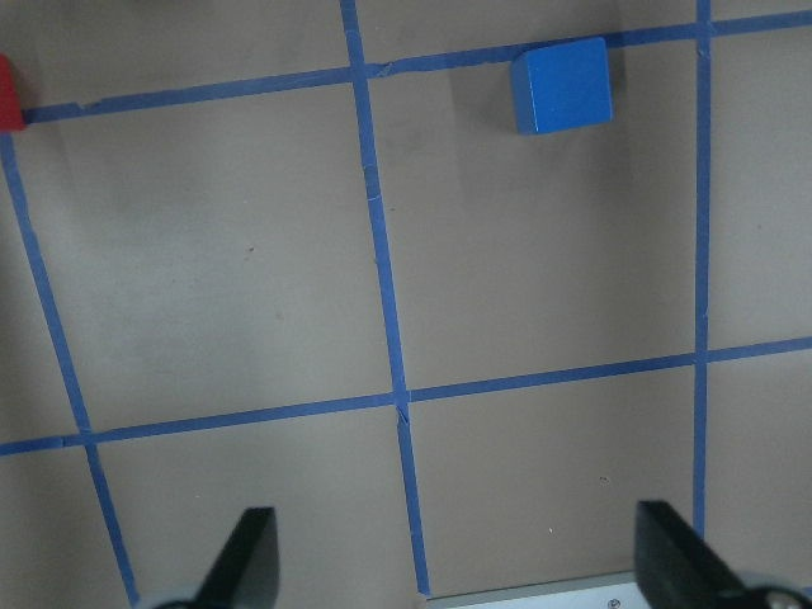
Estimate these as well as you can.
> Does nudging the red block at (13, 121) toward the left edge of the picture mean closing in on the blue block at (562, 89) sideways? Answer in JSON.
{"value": "no"}
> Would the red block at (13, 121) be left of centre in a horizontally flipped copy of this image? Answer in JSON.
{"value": "no"}
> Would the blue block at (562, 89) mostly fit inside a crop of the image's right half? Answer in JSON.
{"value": "yes"}
